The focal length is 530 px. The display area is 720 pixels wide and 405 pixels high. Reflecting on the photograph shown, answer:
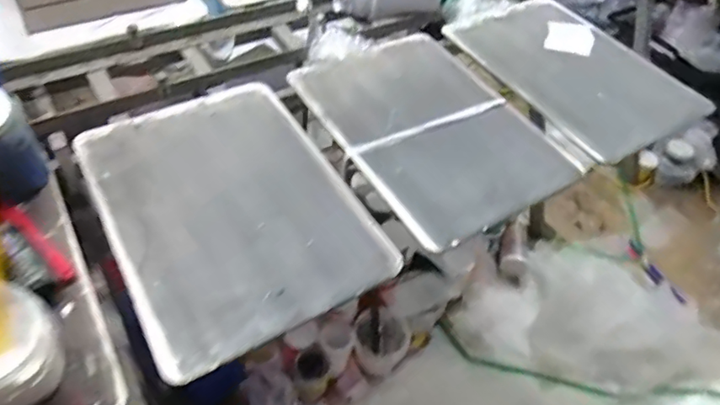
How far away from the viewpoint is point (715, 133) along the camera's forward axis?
228.3cm

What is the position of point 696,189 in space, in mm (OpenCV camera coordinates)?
(1364, -57, 2212)

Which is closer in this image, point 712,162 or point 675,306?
point 675,306

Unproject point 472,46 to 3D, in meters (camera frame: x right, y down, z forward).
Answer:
(0.291, -0.404, 1.373)

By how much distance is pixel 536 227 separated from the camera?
201.4 cm

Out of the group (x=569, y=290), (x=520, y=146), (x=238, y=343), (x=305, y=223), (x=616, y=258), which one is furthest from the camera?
(x=616, y=258)

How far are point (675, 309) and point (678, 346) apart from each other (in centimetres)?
15.8

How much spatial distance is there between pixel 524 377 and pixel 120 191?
1.340 m

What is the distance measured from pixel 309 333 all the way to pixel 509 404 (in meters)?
0.652

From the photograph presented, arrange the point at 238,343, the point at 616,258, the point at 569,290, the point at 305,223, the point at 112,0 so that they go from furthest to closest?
the point at 616,258 > the point at 569,290 > the point at 112,0 > the point at 305,223 > the point at 238,343

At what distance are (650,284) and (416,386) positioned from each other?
3.127 ft

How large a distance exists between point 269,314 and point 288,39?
98.2cm

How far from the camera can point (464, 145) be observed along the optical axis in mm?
1089

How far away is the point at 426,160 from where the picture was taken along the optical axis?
107.4 centimetres

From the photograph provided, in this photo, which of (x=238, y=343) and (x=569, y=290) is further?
(x=569, y=290)

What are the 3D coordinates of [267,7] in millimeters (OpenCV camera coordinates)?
(-250, -527, 1405)

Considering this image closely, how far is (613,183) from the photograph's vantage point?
7.158ft

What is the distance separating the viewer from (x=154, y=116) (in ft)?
3.569

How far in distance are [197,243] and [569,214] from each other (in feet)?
5.622

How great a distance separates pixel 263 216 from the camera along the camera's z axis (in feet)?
3.084

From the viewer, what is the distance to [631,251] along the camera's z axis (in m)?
2.006

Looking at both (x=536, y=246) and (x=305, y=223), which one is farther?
(x=536, y=246)

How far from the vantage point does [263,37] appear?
1.451 metres
